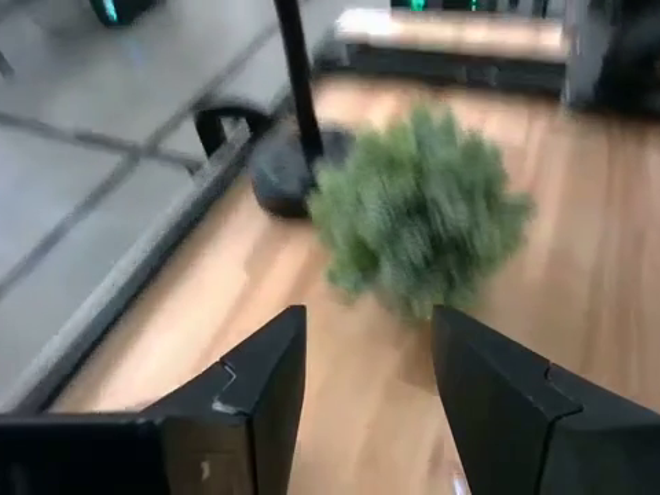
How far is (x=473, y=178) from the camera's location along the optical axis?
26.2cm

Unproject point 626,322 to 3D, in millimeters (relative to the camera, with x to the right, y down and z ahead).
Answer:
(219, 56, 323)

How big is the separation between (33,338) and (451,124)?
5.324 feet

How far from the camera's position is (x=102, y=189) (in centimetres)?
193.2

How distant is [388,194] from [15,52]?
3641mm

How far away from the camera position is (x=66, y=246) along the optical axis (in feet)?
5.681

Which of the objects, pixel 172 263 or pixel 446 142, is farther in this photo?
pixel 172 263

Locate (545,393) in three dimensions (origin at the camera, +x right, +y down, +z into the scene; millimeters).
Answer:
(31, 21, 63)

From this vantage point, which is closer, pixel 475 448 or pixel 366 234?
pixel 475 448

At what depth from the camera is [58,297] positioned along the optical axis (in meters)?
1.567

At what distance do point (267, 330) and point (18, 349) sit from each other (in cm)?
171.0

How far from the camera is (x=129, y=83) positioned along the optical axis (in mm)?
2514

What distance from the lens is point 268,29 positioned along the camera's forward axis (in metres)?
2.699

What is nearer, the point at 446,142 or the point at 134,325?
the point at 446,142

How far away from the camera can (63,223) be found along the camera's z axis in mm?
1820

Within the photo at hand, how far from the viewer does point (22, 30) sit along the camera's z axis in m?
3.159

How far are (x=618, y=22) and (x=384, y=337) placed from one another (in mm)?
402
